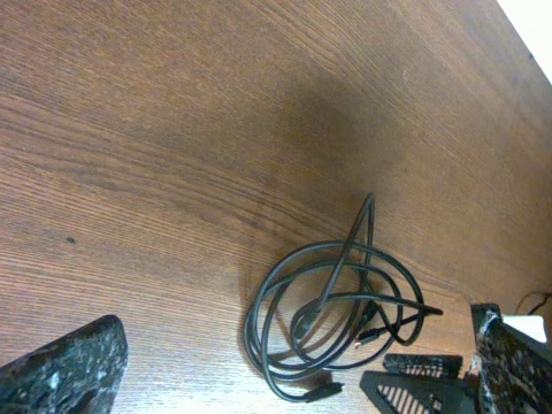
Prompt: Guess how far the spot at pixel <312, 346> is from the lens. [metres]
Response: Roughly 0.372m from the viewpoint.

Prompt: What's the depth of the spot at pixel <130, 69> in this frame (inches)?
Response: That's 10.3in.

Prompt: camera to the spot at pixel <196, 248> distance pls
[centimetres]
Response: It's 29.9cm away.

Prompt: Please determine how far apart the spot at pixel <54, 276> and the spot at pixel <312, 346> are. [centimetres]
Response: I'd say 23.5cm.

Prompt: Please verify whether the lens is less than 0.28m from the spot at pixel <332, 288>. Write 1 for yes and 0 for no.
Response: 0

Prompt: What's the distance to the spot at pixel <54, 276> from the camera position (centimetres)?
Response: Roughly 25.0cm.

